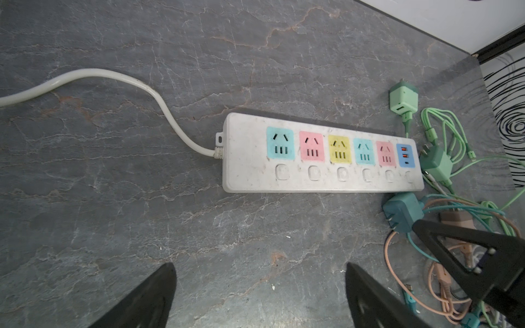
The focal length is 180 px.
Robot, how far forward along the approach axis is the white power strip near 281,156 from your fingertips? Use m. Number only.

0.124

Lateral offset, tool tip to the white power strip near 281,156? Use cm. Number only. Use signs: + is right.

2.3

